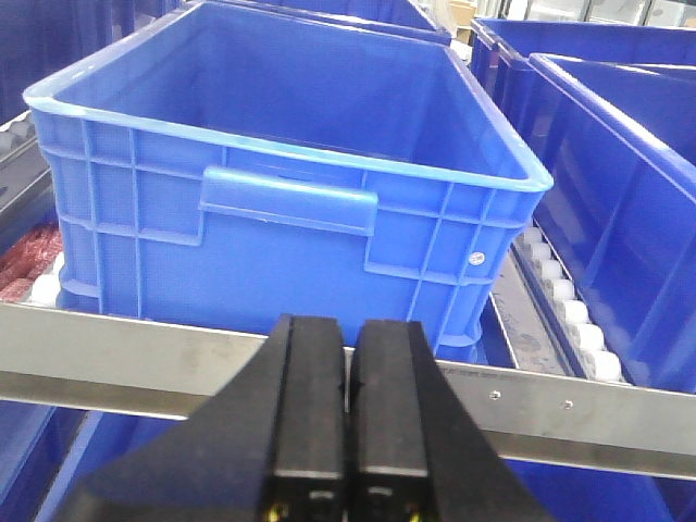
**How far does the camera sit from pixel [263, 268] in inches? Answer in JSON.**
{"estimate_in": 14.5}

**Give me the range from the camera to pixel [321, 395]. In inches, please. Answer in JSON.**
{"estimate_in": 3.6}

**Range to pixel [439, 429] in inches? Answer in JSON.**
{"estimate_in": 3.3}

